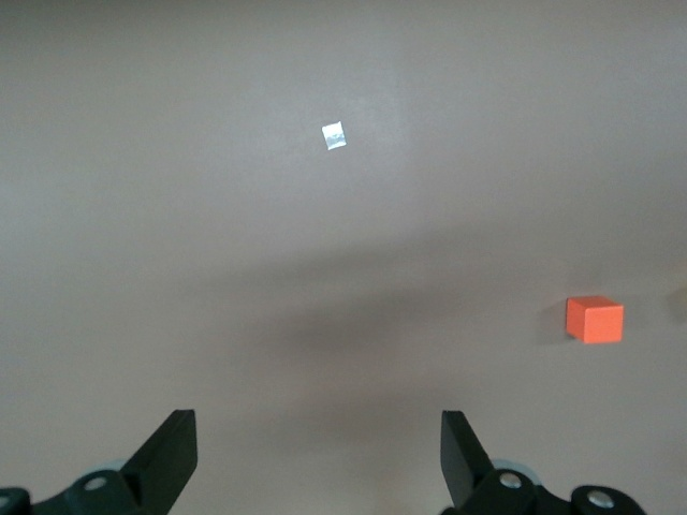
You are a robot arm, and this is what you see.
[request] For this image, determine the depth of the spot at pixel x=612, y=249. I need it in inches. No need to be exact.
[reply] 22
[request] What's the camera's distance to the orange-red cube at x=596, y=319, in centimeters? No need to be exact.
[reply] 54
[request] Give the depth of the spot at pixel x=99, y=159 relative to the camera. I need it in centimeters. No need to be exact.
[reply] 54
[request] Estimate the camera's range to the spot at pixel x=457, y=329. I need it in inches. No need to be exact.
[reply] 23
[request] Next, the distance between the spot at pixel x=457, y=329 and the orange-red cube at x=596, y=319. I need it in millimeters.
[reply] 176
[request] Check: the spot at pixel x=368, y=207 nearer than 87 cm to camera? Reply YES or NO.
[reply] YES
